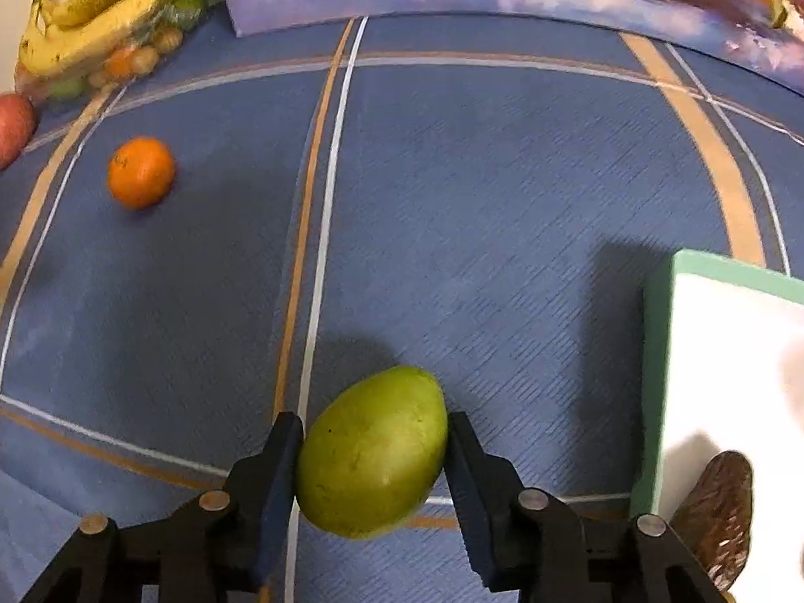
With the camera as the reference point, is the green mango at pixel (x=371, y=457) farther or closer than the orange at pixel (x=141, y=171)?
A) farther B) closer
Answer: B
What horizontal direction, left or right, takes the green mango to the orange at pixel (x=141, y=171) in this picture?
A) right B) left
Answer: B
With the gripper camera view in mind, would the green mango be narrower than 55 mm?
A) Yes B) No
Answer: A
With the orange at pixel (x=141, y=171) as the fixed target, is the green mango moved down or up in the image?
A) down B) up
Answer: B
